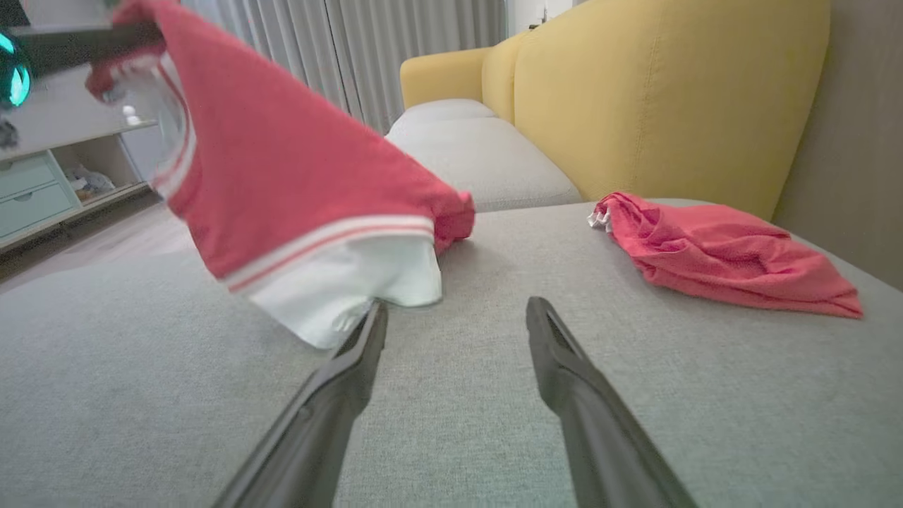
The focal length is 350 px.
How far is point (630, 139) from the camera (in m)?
0.58
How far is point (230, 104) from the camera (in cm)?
21.4
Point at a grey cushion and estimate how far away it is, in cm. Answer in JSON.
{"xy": [760, 389], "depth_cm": 19.3}
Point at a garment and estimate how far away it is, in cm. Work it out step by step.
Pixel: (324, 219)
Endpoints: (205, 263), (318, 95)
Size in pixels = √((318 − 205)² + (263 − 95)²) = 202 px
True size ≈ 14.0 cm
Distance from the camera = focal length × true size ÷ size in pixels = 350 × 14.0 ÷ 202 = 24.3 cm
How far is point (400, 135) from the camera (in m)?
1.22
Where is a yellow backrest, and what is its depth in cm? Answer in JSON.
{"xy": [666, 85], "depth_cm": 51.4}
